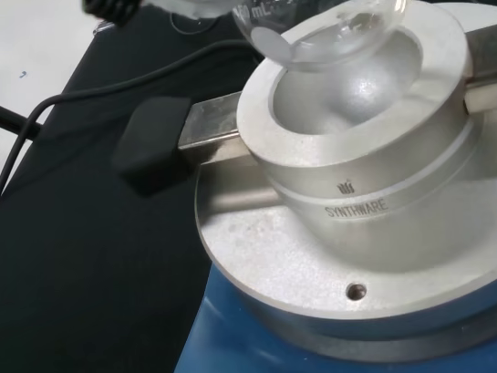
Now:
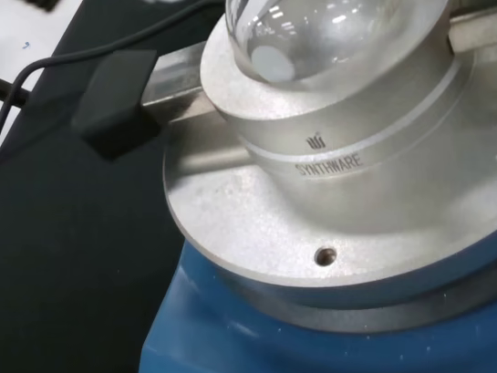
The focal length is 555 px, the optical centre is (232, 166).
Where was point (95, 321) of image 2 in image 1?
[111, 351]
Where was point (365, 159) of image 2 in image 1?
[389, 203]
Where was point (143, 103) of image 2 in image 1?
[180, 146]
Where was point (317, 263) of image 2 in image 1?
[349, 297]
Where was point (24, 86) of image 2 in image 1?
[37, 120]
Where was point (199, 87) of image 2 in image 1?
[235, 133]
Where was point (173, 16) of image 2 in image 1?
[185, 59]
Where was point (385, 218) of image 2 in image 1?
[409, 257]
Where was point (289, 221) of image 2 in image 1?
[319, 258]
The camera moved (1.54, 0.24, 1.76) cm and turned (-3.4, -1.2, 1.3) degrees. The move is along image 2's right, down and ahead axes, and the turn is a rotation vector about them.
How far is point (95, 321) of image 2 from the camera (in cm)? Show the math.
Same point in image 1: (111, 351)
Lens distortion: small
Corrected for the turn = (111, 351) rotated by (3.4, 1.2, -1.3) degrees = (129, 317)
Disparity in x = 129 - 95 = 34 px
Pixels from centre = 129 - 232 = -103 px
Depth = (focal length * move right - pixels from centre * move ahead) / disparity = (555 * 1.54 - (-103) * 1.76) / 34 = (854.7 - (-181.28)) / 34 = 1035.98 / 34 = 30.5 cm
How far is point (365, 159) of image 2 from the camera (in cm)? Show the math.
Same point in image 1: (389, 203)
Lens distortion: small
Corrected for the turn = (389, 203) rotated by (3.4, 1.2, -1.3) degrees = (402, 166)
Disparity in x = 402 - 365 = 37 px
Pixels from centre = 402 - 232 = 170 px
Depth = (focal length * move right - pixels from centre * move ahead) / disparity = (555 * 1.54 - 170 * 1.76) / 37 = (854.7 - 299.2) / 37 = 555.5 / 37 = 15.0 cm
